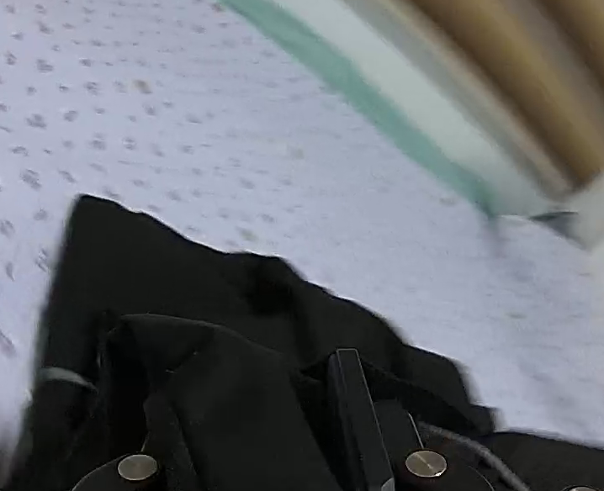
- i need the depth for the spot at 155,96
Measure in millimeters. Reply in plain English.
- In camera coordinates, the spot at 155,96 has a depth of 543 mm.
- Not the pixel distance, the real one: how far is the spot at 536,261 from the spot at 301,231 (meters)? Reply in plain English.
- A string stretched from the spot at 536,261 to the spot at 301,231 would measure 0.661 m.
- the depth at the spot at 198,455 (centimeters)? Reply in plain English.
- The distance from the camera to the spot at 198,455 is 8.1 cm.
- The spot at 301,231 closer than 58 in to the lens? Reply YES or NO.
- YES.
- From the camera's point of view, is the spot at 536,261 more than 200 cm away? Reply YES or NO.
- NO.
